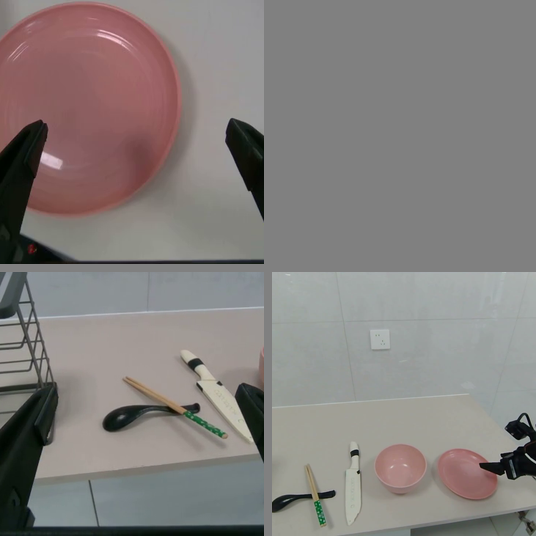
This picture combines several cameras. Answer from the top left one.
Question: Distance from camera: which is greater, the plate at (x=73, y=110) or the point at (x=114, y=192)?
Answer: the plate at (x=73, y=110)

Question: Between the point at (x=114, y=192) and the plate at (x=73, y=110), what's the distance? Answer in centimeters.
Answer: 8.0 centimeters

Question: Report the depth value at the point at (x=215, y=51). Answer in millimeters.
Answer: 200 millimeters

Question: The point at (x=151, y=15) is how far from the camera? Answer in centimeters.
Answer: 21.2 centimeters

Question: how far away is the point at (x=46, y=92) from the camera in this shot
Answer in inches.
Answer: 8.4 inches

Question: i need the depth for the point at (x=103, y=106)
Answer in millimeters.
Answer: 205 millimeters

